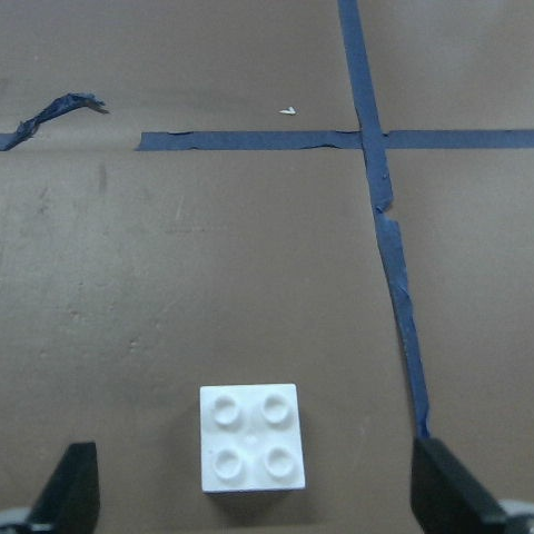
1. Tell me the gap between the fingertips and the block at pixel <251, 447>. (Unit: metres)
Around 0.002 m, I'd say.
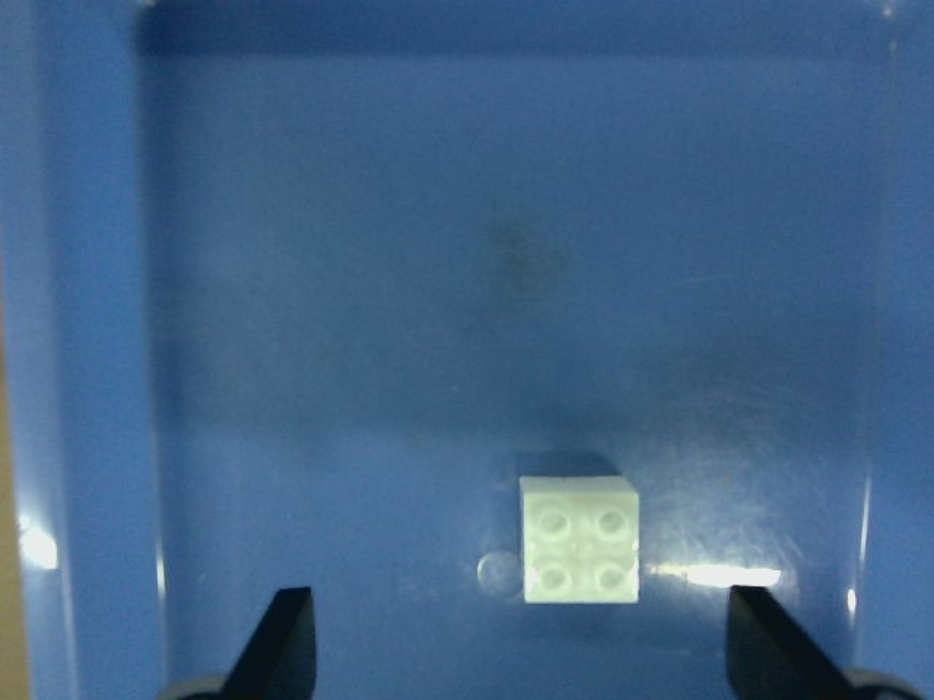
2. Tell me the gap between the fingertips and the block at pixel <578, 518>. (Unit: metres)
Around 0.060 m, I'd say.
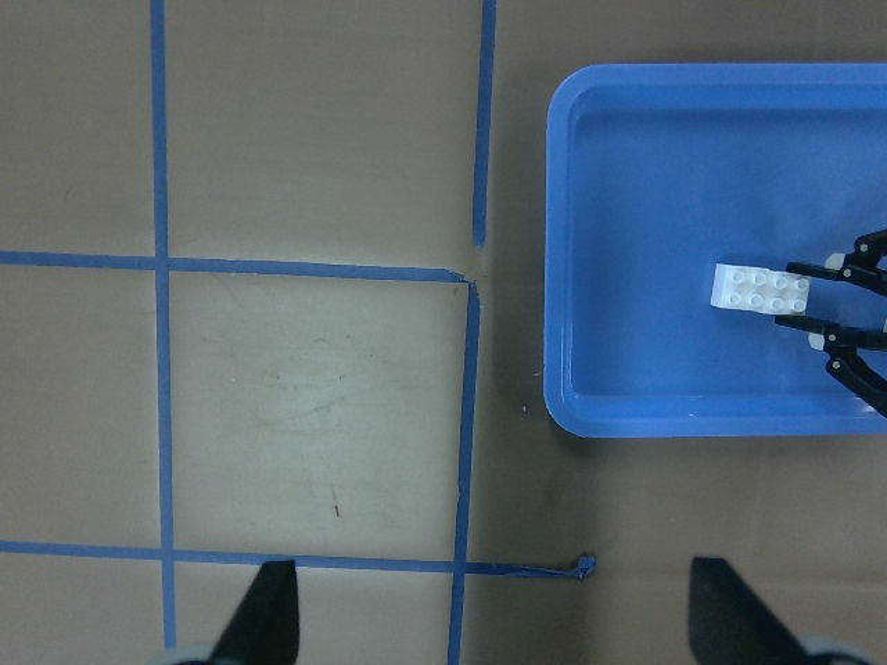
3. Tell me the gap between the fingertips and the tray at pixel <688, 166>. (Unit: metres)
Around 0.405 m, I'd say.
